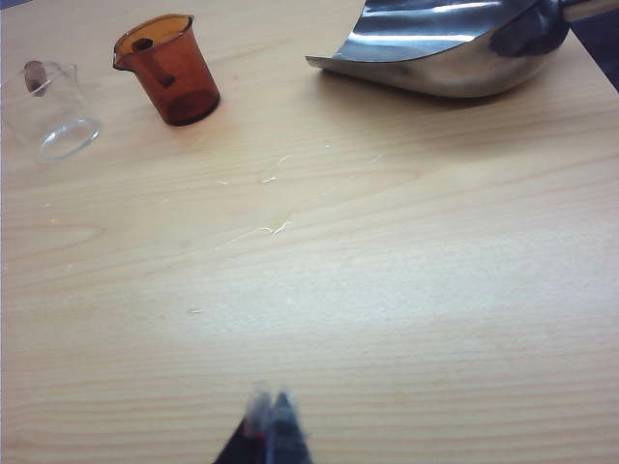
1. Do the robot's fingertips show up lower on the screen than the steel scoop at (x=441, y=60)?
Yes.
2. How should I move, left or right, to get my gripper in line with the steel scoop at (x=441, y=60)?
Confirmed: right.
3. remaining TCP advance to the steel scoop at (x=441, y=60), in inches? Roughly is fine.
7 in or so.
